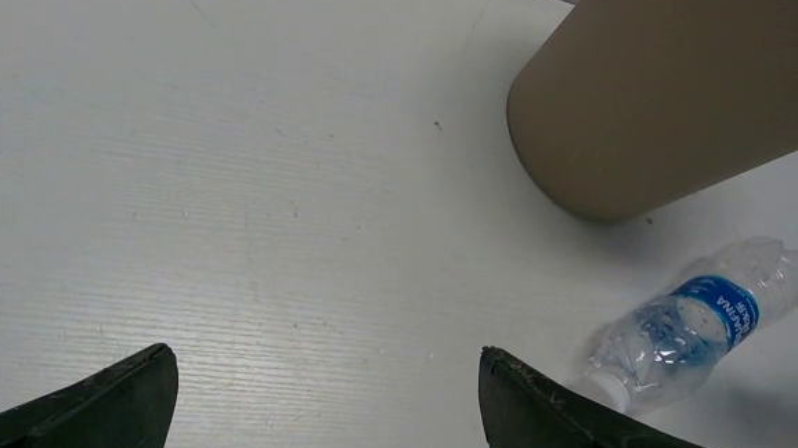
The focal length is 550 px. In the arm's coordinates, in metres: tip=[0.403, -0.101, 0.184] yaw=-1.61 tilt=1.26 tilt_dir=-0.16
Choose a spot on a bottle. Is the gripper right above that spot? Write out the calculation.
Bottle: at (661, 351)
Spot straight below the gripper: (226, 425)
Offset right in the image ≈ 0.269 m
Offset up in the image ≈ 0.053 m
Image right, in the arm's axes = (cos(yaw), sin(yaw)) = (cos(-1.61), sin(-1.61)) = (-0.039, -0.999)
Image up, in the arm's axes = (-sin(yaw), cos(yaw)) = (0.999, -0.039)
Move = offset right · image right + offset up · image up = 0.269 · (-0.039, -0.999) + 0.053 · (0.999, -0.039) = (0.042, -0.271) m
New position = tip + move = (0.403, -0.101) + (0.042, -0.271) = (0.445, -0.372) m
Distance to move = √(0.042² + (-0.271)²) = 0.274 m
Lined up (within 0.02 m)? 0.274 ≥ 0.02, so no
